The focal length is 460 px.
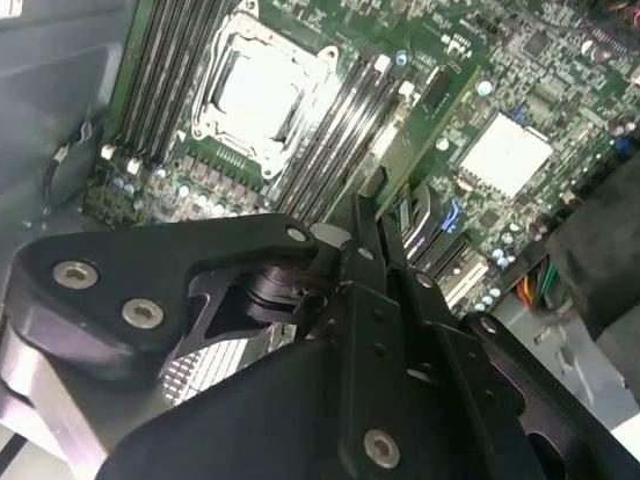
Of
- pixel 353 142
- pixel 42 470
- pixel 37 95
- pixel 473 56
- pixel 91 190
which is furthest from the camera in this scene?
pixel 42 470

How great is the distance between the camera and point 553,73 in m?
0.272

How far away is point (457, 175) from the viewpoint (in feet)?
1.025

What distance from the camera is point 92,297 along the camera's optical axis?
0.237ft

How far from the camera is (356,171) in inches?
12.71

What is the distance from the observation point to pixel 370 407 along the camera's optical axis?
0.070 m

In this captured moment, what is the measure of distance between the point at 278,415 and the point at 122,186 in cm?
32.3

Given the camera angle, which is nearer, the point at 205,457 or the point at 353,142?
the point at 205,457

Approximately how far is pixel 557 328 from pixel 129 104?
1.064 feet

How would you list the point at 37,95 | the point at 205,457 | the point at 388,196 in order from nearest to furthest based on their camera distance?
the point at 205,457
the point at 388,196
the point at 37,95

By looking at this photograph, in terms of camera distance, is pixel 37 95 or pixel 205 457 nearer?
pixel 205 457

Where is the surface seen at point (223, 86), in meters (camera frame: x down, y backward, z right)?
(-0.100, -0.303, -0.063)

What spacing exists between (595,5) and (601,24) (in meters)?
0.011

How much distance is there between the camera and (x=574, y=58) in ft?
0.873

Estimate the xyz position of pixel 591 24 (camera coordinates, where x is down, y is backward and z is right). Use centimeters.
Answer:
(-12.2, -25.4, 15.4)

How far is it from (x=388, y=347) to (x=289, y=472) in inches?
1.24

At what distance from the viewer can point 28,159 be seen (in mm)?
273

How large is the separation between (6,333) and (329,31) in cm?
25.6

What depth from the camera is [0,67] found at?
0.685ft

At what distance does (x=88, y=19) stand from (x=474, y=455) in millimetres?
283

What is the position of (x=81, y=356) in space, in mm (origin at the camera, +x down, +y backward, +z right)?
(18, -70, -36)

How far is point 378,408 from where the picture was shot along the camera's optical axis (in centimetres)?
7.0
